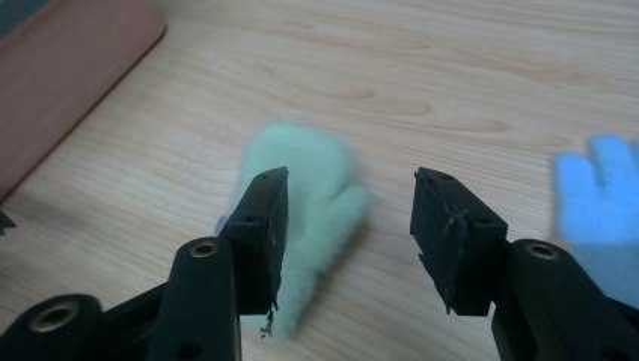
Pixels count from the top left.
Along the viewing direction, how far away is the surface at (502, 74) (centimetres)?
~23.7 centimeters

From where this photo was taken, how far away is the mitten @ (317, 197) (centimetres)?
~17.5 centimeters

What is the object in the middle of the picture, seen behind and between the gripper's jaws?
It is a pale green mitten.

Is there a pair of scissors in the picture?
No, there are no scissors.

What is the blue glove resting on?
The blue glove is resting on a light wood-grain surface.

